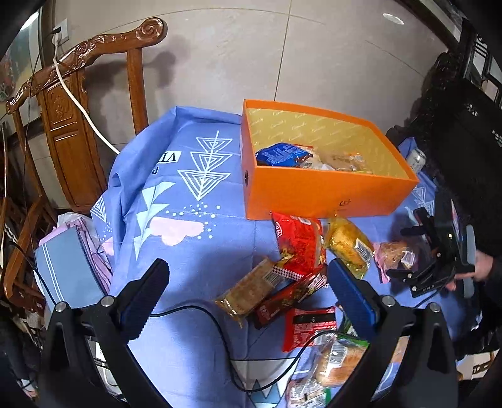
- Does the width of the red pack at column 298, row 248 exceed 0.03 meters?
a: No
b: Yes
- b
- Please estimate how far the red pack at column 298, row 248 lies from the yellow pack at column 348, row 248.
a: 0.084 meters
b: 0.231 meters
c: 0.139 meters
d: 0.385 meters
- a
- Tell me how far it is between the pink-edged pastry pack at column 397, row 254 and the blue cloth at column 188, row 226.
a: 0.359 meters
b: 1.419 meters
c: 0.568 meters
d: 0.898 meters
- a
